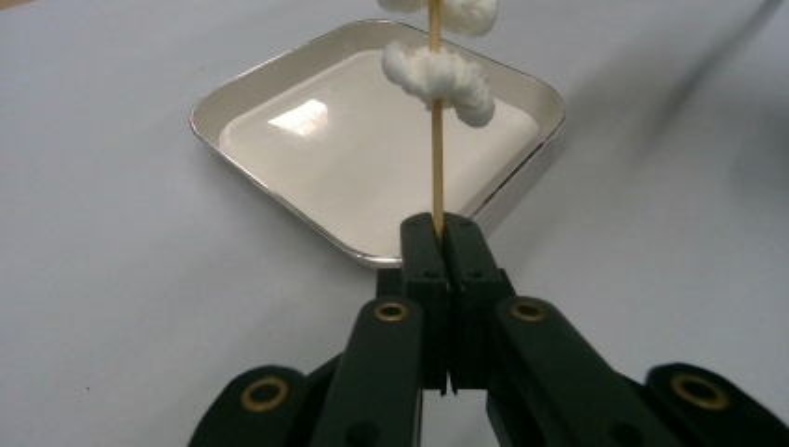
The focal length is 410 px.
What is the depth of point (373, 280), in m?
0.161
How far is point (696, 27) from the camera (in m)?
0.306
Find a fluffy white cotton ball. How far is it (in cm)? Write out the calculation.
Position in the image: (434, 75)
Edges: (428, 104), (453, 54)
Span in pixels = √((453 - 428)² + (104 - 54)²) = 56 px
Actual span ≈ 1.4 cm
Depth = focal length · actual span / span in pixels = 410 · 1.4 / 56 = 10.2 cm
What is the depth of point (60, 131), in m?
0.215
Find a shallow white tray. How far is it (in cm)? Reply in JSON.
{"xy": [311, 123], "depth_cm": 22.0}
